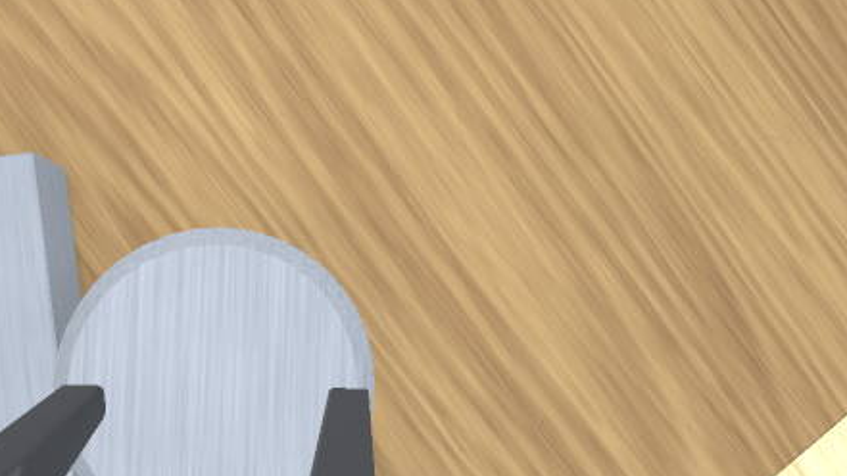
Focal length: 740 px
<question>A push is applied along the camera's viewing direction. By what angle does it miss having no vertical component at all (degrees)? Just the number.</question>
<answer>80</answer>
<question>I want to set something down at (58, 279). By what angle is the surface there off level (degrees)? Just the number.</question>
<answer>90</answer>
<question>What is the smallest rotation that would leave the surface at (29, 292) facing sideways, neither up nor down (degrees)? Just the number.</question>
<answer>90</answer>
